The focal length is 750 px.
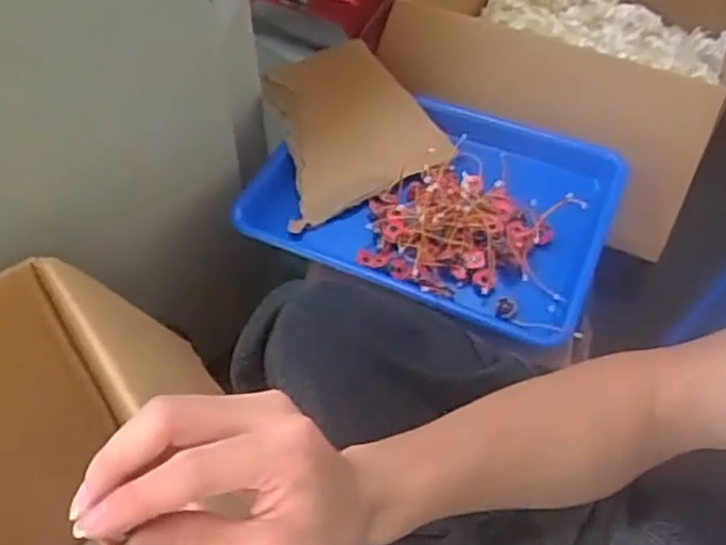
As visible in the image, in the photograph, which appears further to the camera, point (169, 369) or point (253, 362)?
point (169, 369)

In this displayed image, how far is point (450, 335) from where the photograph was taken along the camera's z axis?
0.502m

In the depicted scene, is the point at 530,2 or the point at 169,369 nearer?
the point at 169,369

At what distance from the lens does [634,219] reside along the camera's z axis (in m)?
0.825

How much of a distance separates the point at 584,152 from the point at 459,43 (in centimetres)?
18.6

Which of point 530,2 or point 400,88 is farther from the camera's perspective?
point 530,2

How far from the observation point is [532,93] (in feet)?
2.616

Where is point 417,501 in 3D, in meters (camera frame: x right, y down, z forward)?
(0.026, 0.111, 0.365)

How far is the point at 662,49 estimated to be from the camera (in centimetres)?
126.0

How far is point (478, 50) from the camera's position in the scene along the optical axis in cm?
81.3

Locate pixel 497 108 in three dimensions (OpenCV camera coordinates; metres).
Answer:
(0.145, -0.176, 0.806)

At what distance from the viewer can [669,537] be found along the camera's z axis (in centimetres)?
46.5

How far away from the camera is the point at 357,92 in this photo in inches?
32.43

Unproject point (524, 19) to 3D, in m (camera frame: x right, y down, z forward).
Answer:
(0.273, -0.427, 1.270)

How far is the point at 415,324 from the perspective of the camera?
0.501 m

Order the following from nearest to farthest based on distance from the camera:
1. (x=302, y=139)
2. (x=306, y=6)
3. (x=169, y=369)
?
1. (x=169, y=369)
2. (x=302, y=139)
3. (x=306, y=6)

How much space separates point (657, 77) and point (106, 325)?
0.615m

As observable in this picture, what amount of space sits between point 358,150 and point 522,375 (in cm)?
36.7

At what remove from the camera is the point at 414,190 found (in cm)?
74.6

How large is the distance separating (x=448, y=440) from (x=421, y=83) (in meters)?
0.513

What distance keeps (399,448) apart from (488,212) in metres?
0.366

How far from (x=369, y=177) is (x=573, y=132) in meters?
0.225

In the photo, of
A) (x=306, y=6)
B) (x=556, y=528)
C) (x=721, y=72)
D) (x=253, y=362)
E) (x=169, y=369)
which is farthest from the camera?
(x=306, y=6)
